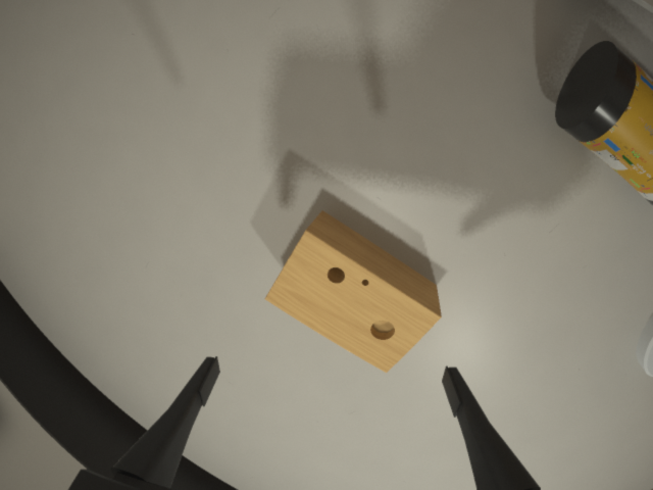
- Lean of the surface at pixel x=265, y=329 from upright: 90 degrees
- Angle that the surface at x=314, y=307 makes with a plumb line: 90 degrees
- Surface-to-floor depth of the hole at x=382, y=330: 0.3 in
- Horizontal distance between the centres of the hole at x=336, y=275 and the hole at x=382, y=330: 2.0 in
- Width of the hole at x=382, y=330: 0.6 in
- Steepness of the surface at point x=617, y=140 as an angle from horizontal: 46 degrees
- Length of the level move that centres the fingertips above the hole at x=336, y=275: 0.7 in
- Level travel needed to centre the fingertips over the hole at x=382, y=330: 1.3 in
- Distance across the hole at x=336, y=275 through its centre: 0.4 in
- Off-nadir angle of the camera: 25 degrees
